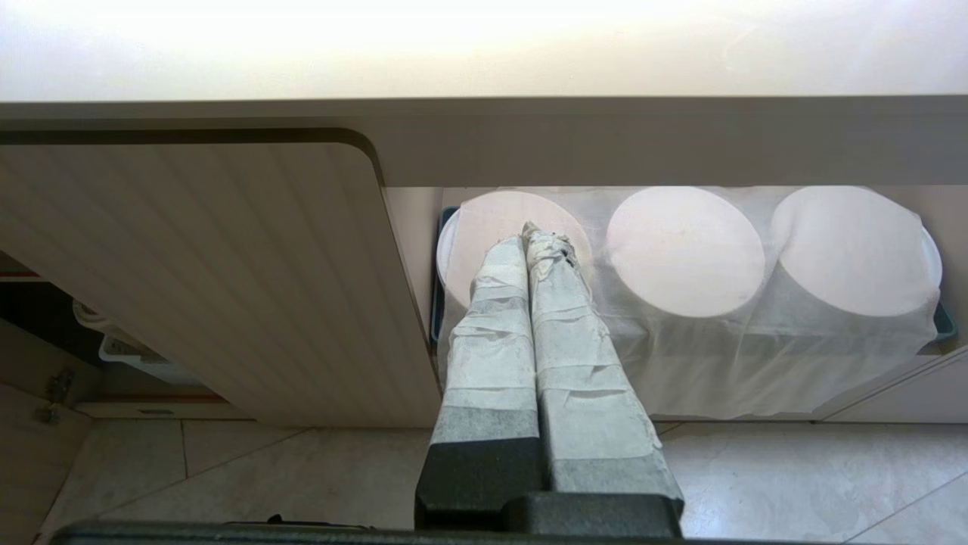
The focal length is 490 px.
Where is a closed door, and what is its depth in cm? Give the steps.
Pixel: (227, 279)
Endpoints: (47, 279), (408, 286)
Size in pixels = sqrt((408 - 47)^2 + (286 - 279)^2) = 361 px
True size: about 39.5 cm
Distance from the camera = focal length * true size / size in pixels = 490 * 39.5 / 361 = 53.6 cm
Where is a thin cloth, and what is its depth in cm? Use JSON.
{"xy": [684, 250], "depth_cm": 75.5}
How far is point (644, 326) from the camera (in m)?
0.719
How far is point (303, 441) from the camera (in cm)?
109.2
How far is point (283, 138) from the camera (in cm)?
35.5
